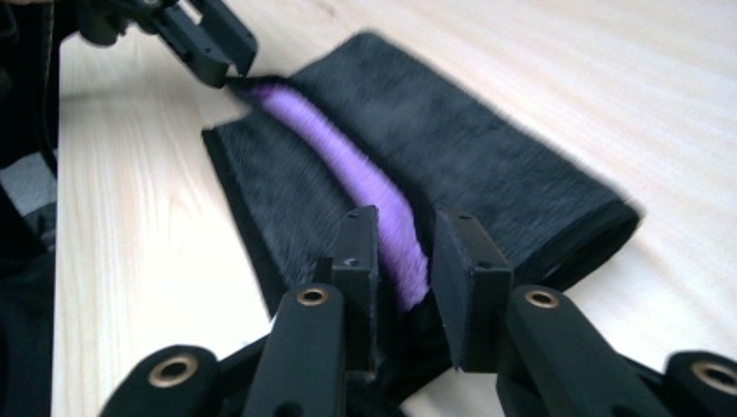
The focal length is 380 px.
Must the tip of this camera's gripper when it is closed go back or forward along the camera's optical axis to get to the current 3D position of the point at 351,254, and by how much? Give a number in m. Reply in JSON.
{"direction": "back", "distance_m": 0.033}

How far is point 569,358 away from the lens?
54mm

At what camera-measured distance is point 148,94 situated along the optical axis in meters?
0.312

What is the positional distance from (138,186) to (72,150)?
8.6 cm

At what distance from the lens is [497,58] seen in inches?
10.71

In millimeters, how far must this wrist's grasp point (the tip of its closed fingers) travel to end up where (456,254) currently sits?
32

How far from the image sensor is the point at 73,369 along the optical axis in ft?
0.538

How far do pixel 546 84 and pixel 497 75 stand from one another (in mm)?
32

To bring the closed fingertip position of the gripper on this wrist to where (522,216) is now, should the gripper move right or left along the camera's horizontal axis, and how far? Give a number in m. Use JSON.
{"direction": "right", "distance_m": 0.051}

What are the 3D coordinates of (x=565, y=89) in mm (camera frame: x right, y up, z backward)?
(126, 76, -239)

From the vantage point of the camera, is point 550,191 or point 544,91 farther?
point 544,91

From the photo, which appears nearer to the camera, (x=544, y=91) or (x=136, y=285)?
(x=136, y=285)

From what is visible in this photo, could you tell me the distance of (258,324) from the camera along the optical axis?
166 mm

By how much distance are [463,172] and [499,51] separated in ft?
0.511

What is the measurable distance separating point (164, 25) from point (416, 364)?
0.693 ft

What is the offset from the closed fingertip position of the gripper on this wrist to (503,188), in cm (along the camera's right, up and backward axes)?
(4.8, 1.5, -4.7)

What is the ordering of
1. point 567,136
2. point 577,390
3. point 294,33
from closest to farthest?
point 577,390
point 567,136
point 294,33

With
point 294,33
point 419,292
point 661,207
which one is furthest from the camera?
point 294,33

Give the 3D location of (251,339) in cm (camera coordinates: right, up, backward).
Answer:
(-5.0, -5.6, -16.1)

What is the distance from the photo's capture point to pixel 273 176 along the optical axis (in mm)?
207

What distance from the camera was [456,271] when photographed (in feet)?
0.268

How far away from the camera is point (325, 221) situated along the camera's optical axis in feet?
0.579

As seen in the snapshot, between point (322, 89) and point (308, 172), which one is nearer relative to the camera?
point (308, 172)

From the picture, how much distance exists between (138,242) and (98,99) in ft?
0.617

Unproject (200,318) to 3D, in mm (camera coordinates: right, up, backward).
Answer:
(-76, -50, -171)

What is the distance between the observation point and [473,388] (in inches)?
5.13

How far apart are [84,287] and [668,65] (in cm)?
36.6
